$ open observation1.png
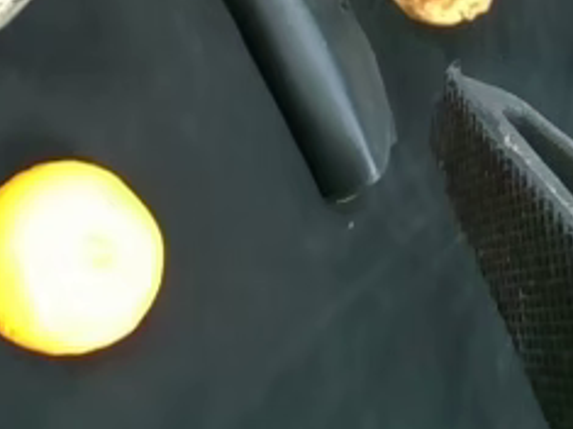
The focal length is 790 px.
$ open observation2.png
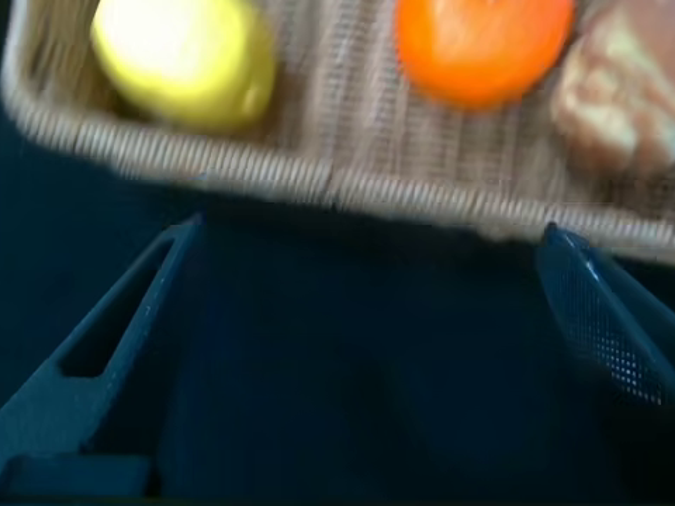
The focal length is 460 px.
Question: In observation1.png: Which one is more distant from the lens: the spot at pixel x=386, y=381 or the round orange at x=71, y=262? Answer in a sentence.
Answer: Looking at the spot at pixel x=386, y=381 and the round orange at x=71, y=262, the one further back is the spot at pixel x=386, y=381.

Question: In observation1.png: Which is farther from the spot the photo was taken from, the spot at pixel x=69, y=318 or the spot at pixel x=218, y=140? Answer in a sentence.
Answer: Looking at the spot at pixel x=69, y=318 and the spot at pixel x=218, y=140, the one further back is the spot at pixel x=218, y=140.

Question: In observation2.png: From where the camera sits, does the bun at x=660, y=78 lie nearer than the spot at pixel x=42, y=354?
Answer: Yep.

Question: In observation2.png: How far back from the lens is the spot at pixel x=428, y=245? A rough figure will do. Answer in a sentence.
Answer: Measured from the camera, the spot at pixel x=428, y=245 is 23 centimetres away.

